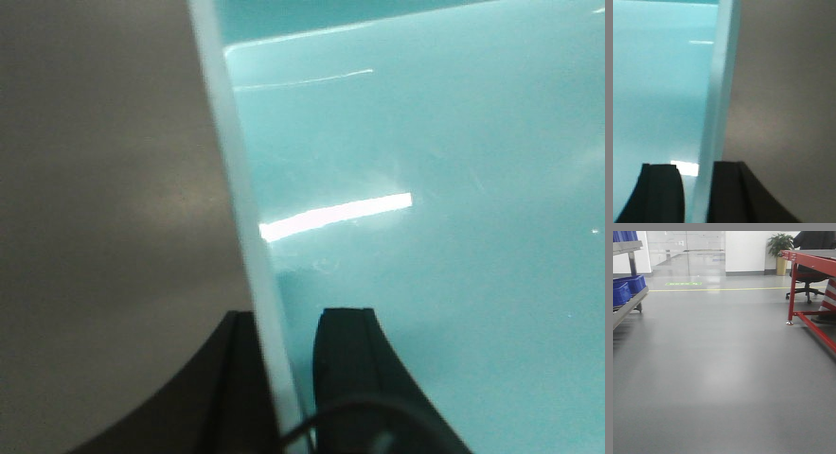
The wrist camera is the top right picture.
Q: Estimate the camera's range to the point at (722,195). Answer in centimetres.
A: Around 9.6 centimetres.
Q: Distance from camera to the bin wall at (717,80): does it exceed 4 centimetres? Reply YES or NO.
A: YES
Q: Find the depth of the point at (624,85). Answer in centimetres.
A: Estimated at 20.2 centimetres.
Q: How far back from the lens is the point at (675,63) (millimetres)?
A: I'd estimate 204 millimetres.
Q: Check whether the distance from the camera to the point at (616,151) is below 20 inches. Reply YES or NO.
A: YES
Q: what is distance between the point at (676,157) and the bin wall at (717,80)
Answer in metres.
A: They're about 0.102 metres apart.
